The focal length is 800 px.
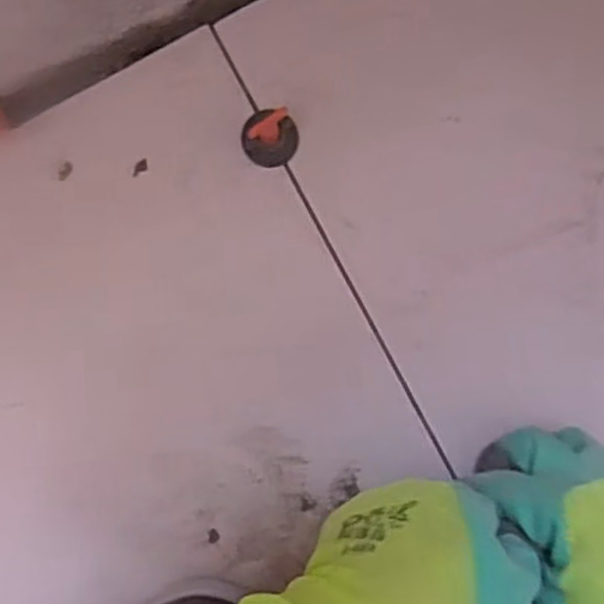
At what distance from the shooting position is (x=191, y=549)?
1.554 ft

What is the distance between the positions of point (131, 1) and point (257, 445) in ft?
0.87

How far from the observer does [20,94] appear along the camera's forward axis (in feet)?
1.50

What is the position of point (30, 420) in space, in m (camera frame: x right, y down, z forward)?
(-0.169, 0.072, 0.486)

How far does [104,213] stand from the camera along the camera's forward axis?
0.48 meters

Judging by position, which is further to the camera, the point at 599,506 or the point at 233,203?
the point at 233,203

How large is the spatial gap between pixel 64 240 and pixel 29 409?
4.18 inches

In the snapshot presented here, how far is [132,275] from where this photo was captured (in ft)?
1.60

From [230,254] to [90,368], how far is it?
111mm

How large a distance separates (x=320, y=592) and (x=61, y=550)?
0.20 m

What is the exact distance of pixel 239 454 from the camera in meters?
0.48

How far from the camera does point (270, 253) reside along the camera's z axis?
48.7 cm

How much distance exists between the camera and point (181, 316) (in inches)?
19.16

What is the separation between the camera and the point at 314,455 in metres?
0.49

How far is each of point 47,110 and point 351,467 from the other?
0.931 feet

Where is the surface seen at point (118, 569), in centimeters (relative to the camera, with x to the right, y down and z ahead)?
(-11.0, 15.5, 47.5)

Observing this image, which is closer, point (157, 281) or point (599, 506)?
point (599, 506)

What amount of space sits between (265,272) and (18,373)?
0.543 ft

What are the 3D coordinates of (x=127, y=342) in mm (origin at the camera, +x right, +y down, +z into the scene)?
(-109, 24, 488)

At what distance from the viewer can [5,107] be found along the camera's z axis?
1.511ft
